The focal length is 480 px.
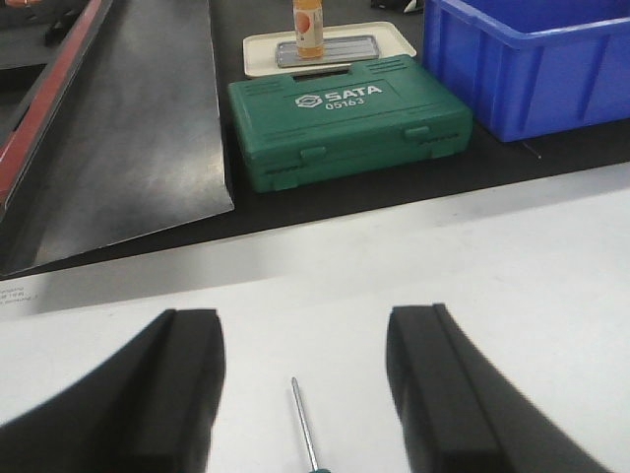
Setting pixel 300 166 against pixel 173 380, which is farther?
pixel 300 166

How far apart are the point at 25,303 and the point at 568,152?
0.812 m

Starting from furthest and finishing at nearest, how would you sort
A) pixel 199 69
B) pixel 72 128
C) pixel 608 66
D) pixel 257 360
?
pixel 199 69 → pixel 72 128 → pixel 608 66 → pixel 257 360

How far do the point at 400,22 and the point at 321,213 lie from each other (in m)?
0.800

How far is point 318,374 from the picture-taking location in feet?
1.692

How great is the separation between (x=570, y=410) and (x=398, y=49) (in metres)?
0.873

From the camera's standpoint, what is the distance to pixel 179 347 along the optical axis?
0.101m

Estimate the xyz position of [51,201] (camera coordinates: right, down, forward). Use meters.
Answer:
(-0.373, -0.019, 0.720)

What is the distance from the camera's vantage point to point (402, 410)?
11.0 cm

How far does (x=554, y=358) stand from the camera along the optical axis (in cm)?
50.8

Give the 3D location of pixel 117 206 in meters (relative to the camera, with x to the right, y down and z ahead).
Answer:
(-0.260, -0.011, 0.677)

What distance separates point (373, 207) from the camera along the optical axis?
0.731 metres

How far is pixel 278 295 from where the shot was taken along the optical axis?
61.0 centimetres

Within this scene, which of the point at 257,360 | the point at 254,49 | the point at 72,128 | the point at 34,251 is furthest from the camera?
the point at 254,49

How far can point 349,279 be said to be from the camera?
0.620 m

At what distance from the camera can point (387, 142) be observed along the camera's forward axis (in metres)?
0.712

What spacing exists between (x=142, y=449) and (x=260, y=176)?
62.8 centimetres

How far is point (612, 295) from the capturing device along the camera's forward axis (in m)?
0.566

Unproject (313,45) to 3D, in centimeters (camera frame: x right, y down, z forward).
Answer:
(1.9, -37.9, 109.4)

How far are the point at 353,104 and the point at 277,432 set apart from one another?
48.6 cm

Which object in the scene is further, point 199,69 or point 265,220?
point 199,69

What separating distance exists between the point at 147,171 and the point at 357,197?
0.320 metres

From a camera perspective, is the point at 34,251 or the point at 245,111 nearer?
the point at 34,251
